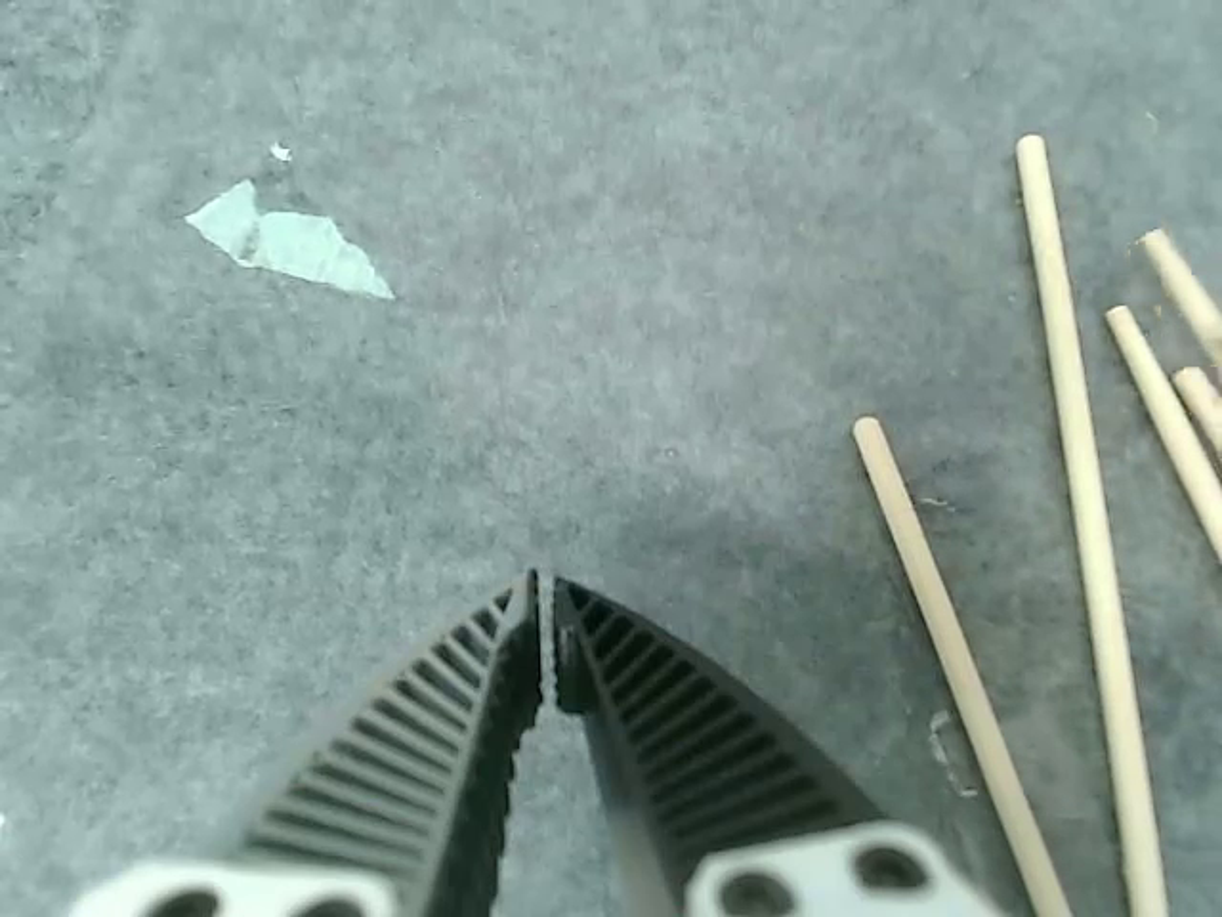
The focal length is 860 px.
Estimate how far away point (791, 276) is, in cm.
16.3
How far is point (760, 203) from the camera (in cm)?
16.5
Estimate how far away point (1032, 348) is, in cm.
16.2
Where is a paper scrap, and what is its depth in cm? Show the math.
Pixel: (285, 237)
Endpoints: (205, 203), (392, 293)
Size in the image = sqrt((392 - 205)^2 + (293 - 203)^2) = 208 px
True size: about 3.8 cm
Distance from the camera = focal length * true size / size in the image = 860 * 3.8 / 208 = 15.7 cm
